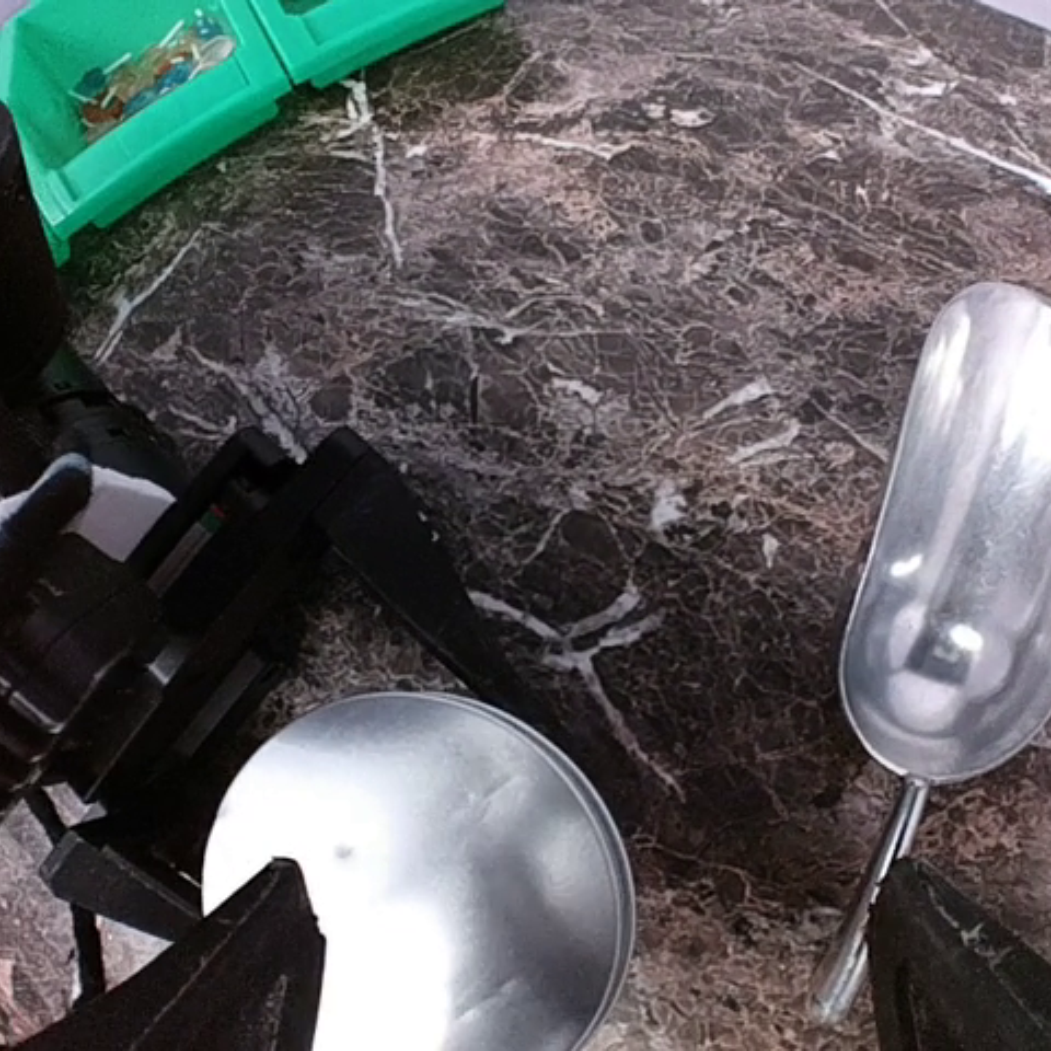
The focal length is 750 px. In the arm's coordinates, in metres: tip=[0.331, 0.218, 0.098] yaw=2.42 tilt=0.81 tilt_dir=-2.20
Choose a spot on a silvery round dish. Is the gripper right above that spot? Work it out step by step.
Silvery round dish: at (460, 852)
Where the gripper would land: (611, 886)
Offset right in the picture: about -0.027 m
Offset up in the picture: about 0.005 m
Picture right, in the arm's axes = (cos(yaw), sin(yaw)) = (cos(2.42), sin(2.42)) = (-0.751, 0.661)
Picture up, in the arm's axes = (-sin(yaw), cos(yaw)) = (-0.661, -0.751)
Move = offset right * picture right + offset up * picture up = -0.027 * (-0.751, 0.661) + 0.005 * (-0.661, -0.751) = (0.017, -0.022) m
Goal = tip + move = (0.331, 0.218) + (0.017, -0.022) = (0.348, 0.196) m
Length of the move = sqrt(0.017^2 + (-0.022)^2) = 0.028 m
Lined up (within 0.02 m)? 0.028 >= 0.02, so no
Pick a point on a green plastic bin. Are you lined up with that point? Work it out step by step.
Green plastic bin: at (333, 38)
Where the gripper would land: (611, 886)
Offset right in the picture: about -0.113 m
Offset up in the picture: about 0.300 m
Picture right, in the arm's axes = (cos(yaw), sin(yaw)) = (cos(2.42), sin(2.42)) = (-0.751, 0.661)
Picture up, in the arm's axes = (-sin(yaw), cos(yaw)) = (-0.661, -0.751)
Move = offset right * picture right + offset up * picture up = -0.113 * (-0.751, 0.661) + 0.300 * (-0.661, -0.751) = (-0.113, -0.300) m
Goal = tip + move = (0.331, 0.218) + (-0.113, -0.300) = (0.218, -0.082) m
Length of the move = sqrt((-0.113)^2 + (-0.300)^2) = 0.321 m
Lined up (within 0.02 m)? 0.321 >= 0.02, so no
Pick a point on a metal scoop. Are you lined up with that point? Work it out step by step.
Metal scoop: at (975, 596)
Where the gripper would land: (611, 886)
Offset right in the picture: about 0.081 m
Offset up in the picture: about 0.054 m
Picture right, in the arm's axes = (cos(yaw), sin(yaw)) = (cos(2.42), sin(2.42)) = (-0.751, 0.661)
Picture up, in the arm's axes = (-sin(yaw), cos(yaw)) = (-0.661, -0.751)
Move = offset right * picture right + offset up * picture up = 0.081 * (-0.751, 0.661) + 0.054 * (-0.661, -0.751) = (-0.097, 0.013) m
Goal = tip + move = (0.331, 0.218) + (-0.097, 0.013) = (0.234, 0.231) m
Length of the move = sqrt((-0.097)^2 + 0.013^2) = 0.098 m
Lined up (within 0.02 m)? 0.098 >= 0.02, so no
